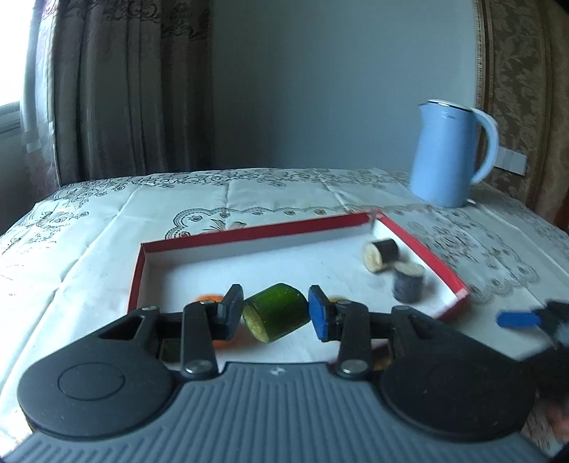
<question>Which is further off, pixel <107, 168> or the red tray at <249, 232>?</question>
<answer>pixel <107, 168></answer>
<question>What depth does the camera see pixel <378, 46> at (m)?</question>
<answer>0.875</answer>
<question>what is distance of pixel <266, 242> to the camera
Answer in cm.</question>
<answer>32.4</answer>
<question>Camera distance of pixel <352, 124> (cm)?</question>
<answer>107.6</answer>
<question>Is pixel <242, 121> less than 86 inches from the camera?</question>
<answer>Yep</answer>
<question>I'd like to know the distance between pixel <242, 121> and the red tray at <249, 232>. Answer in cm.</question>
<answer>103.6</answer>
